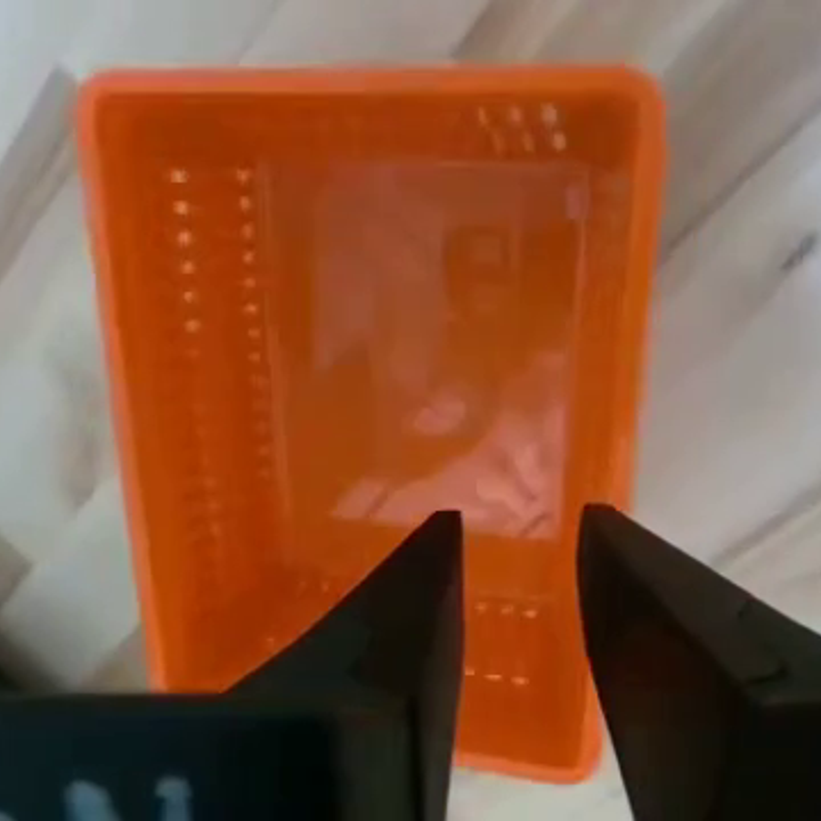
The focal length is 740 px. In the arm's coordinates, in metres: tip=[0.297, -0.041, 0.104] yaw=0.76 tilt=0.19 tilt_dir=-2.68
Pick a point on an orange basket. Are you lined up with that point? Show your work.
Orange basket: at (375, 229)
Spot straight below the gripper: (550, 366)
Offset right in the image ~ -0.050 m
Offset up in the image ~ 0.038 m
Image right, in the arm's axes = (cos(yaw), sin(yaw)) = (cos(0.76), sin(0.76)) = (0.725, 0.689)
Image up, in the arm's axes = (-sin(yaw), cos(yaw)) = (-0.689, 0.725)
Move = offset right * image right + offset up * image up = -0.050 * (0.725, 0.689) + 0.038 * (-0.689, 0.725) = (-0.062, -0.007) m
New position = tip + move = (0.297, -0.041) + (-0.062, -0.007) = (0.235, -0.048) m
Length of the move = sqrt((-0.062)**2 + (-0.007)**2) = 0.062 m
Lined up (within 0.02 m)? 0.062 >= 0.02, so no
